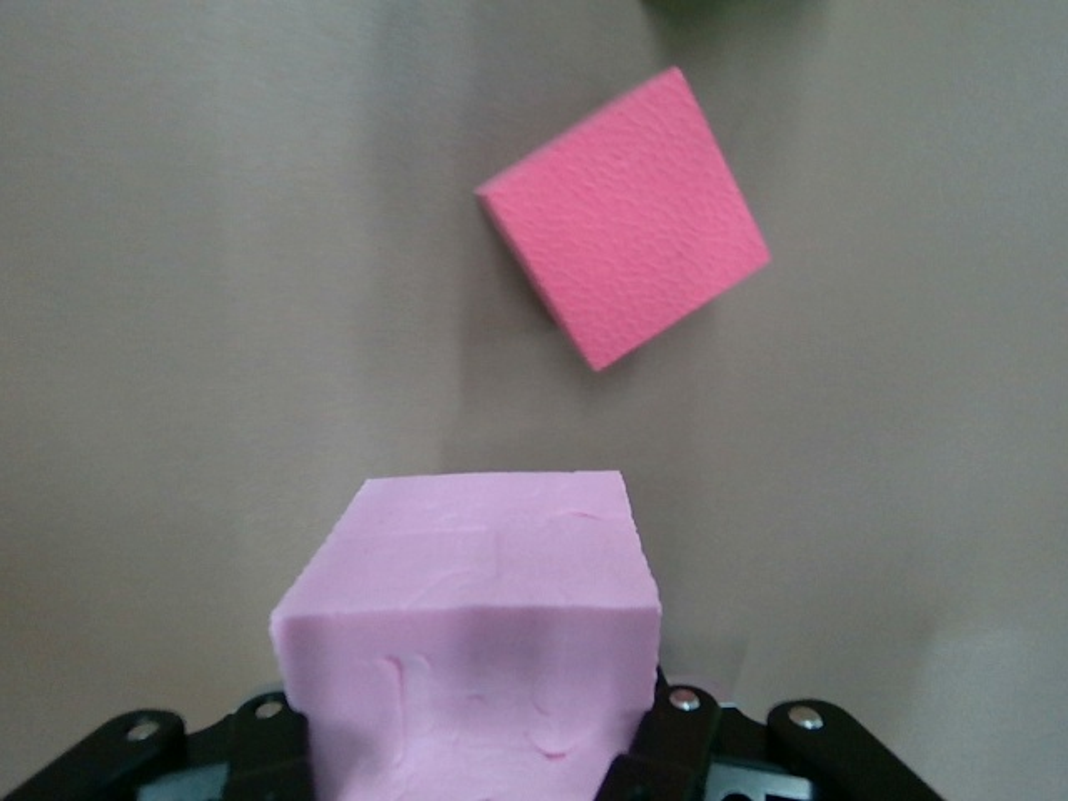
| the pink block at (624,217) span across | 2.3 in |
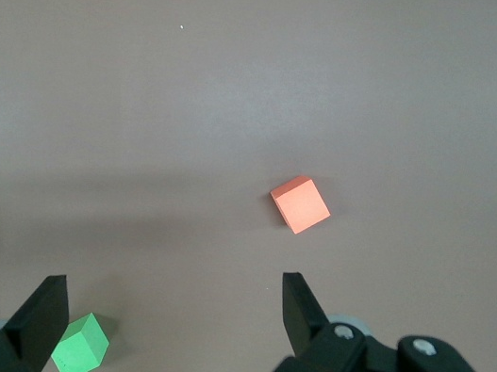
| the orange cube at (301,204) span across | 2.5 in |
